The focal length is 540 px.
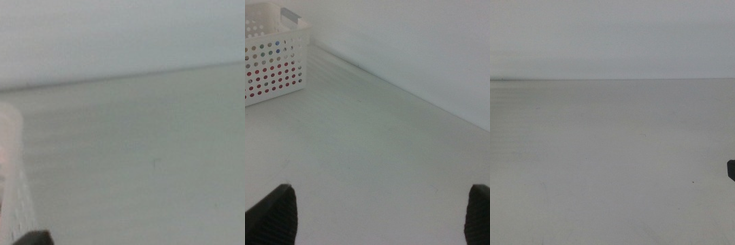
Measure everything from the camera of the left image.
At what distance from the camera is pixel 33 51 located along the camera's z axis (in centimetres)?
56.7

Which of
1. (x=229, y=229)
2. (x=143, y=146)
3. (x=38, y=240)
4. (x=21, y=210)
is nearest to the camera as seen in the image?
(x=38, y=240)

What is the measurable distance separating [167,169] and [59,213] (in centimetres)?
11.2

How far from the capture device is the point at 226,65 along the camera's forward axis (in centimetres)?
61.7

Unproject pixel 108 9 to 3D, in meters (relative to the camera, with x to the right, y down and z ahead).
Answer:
(-0.013, -0.110, 0.535)

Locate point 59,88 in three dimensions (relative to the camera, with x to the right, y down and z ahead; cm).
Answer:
(-6.9, -3.8, 61.5)

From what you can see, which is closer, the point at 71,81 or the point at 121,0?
the point at 121,0

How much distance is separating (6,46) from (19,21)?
0.03 metres

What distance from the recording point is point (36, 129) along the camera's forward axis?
589 millimetres

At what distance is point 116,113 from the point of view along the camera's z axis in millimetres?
593

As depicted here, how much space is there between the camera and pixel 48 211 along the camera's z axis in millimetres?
523

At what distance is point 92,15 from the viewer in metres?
0.54

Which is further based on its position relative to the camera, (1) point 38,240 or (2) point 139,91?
(2) point 139,91

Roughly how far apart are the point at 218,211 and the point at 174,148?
0.09 meters

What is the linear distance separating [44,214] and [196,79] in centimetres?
22.6

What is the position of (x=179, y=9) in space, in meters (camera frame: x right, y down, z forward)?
(0.057, -0.114, 0.542)

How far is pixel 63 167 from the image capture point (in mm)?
555

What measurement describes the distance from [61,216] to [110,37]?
18.7 centimetres

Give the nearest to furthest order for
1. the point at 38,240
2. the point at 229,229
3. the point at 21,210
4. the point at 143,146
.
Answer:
the point at 38,240, the point at 21,210, the point at 229,229, the point at 143,146

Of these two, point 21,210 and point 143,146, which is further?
point 143,146

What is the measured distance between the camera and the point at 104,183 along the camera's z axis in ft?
1.76

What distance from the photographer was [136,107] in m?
0.59

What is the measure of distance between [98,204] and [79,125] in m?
0.10
